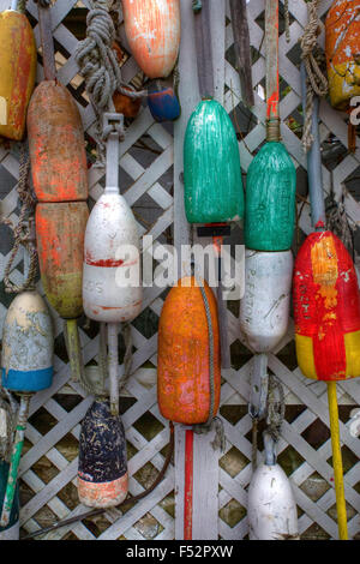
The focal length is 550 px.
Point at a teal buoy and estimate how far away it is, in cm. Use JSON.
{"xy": [211, 167], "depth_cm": 108.6}
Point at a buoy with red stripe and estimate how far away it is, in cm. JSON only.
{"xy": [112, 258], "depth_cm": 109.9}
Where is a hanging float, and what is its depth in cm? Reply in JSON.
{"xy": [187, 354], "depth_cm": 113.2}
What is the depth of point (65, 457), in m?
1.350
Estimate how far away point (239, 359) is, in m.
1.298
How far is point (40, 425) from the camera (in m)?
1.353
